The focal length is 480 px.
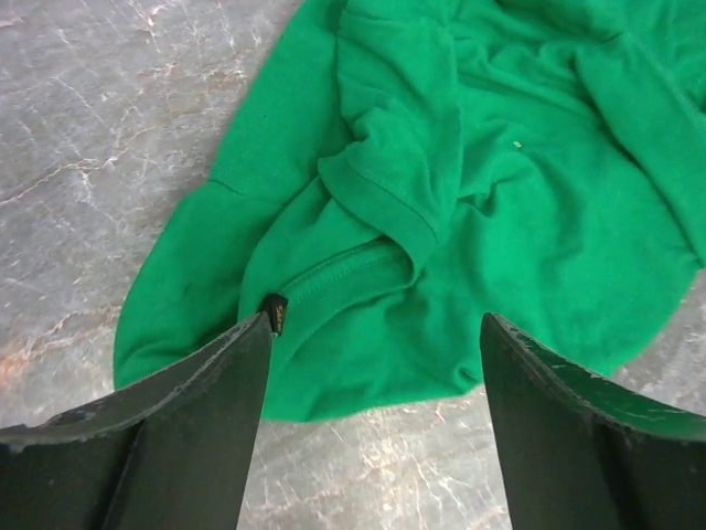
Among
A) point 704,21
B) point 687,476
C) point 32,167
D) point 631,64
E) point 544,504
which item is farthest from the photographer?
point 704,21

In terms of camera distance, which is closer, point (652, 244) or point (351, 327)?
point (351, 327)

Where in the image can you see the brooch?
(275, 313)

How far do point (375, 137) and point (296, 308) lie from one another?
8.4 centimetres

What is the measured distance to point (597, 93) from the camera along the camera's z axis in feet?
0.799

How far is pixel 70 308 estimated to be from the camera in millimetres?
206

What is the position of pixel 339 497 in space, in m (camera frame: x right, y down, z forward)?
(-0.006, 0.112, 0.229)

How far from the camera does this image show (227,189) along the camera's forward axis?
21.1 centimetres

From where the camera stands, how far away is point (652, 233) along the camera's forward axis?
0.253 meters

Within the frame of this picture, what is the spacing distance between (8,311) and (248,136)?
4.82 inches

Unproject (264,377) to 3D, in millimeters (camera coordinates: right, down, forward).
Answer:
(-26, 33, 141)

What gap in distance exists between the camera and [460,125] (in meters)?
0.233

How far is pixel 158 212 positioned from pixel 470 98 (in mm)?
165

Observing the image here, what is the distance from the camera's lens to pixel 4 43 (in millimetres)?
206

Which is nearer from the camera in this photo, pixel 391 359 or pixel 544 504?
pixel 544 504

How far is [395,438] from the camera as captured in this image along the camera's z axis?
23.8 centimetres

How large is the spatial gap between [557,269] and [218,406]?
201mm

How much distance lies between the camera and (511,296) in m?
0.237
